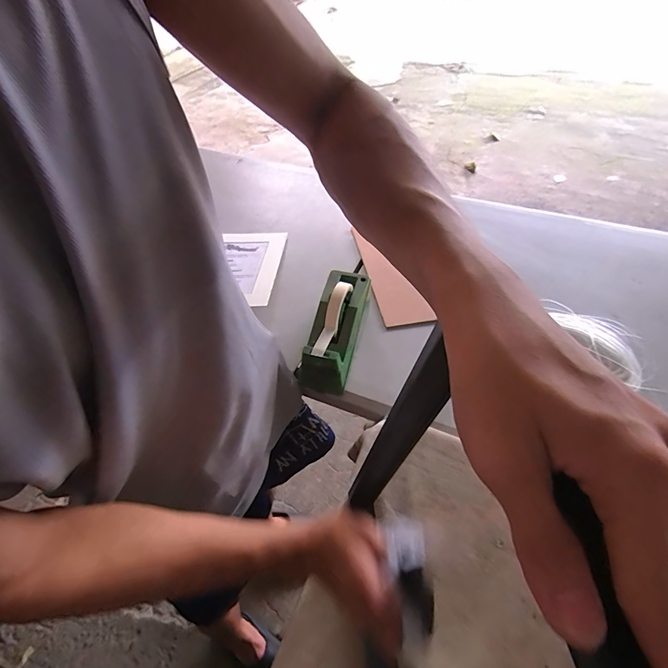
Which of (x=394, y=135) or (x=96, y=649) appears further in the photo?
(x=96, y=649)

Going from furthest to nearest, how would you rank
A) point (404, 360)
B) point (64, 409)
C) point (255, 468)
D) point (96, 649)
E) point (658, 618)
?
point (96, 649) > point (404, 360) > point (255, 468) > point (64, 409) > point (658, 618)

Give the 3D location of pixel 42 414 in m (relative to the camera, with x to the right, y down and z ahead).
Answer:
(-0.160, 0.044, 0.202)

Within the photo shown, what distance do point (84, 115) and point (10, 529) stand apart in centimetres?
25.6

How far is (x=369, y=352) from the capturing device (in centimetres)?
67.3

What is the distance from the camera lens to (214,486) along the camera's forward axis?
1.430ft

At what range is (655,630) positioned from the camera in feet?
0.36

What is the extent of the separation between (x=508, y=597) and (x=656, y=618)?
38.7 cm

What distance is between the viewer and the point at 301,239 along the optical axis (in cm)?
95.7

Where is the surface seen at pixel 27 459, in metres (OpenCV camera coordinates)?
(-0.173, 0.071, 0.208)

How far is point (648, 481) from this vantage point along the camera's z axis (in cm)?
11.0

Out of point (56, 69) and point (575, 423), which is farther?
point (56, 69)

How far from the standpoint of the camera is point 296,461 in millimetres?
723

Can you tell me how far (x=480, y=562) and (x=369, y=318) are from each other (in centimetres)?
42.0

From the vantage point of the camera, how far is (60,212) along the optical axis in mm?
162

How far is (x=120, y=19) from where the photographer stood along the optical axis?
0.16 meters

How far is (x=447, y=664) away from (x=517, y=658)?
78mm

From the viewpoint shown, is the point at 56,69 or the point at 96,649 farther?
the point at 96,649

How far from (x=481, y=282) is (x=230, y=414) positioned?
318 millimetres

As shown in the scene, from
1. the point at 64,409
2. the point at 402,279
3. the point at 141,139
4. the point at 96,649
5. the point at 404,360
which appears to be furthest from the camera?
the point at 96,649

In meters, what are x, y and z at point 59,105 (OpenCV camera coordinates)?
(-0.114, -0.095, 0.153)

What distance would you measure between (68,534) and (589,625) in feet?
1.10

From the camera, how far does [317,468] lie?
1.28m
